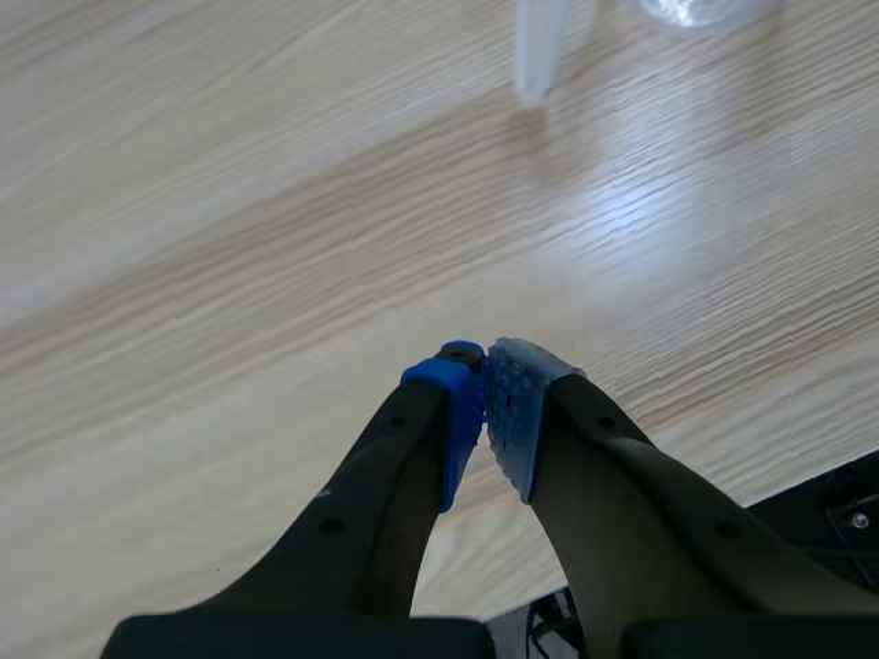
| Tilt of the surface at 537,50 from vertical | 89 deg |
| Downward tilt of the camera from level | 70 deg |
